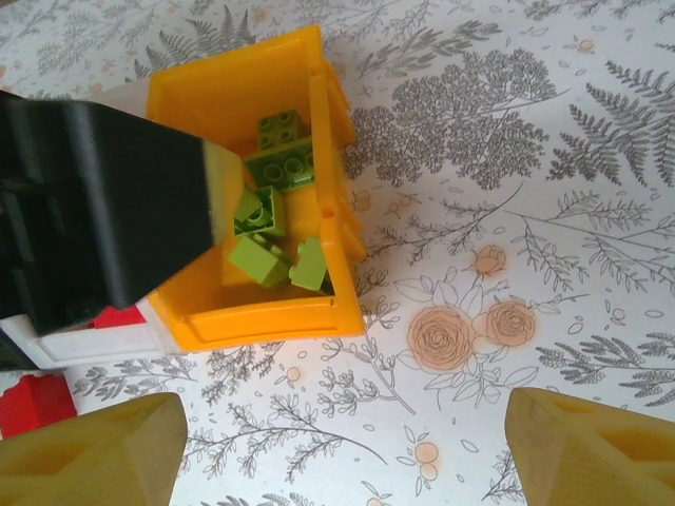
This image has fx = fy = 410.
Query: Along the approach axis only, how far from the fingertips to the orange bin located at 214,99?
Result: About 23cm.
Query: distance gripper fingertips→the red lego located at 38,403?
Result: About 30cm.
Query: Aligning with the green brick located at 285,168. Lateral correction? Vertical correction?
Result: Left by 4cm, then up by 0cm.
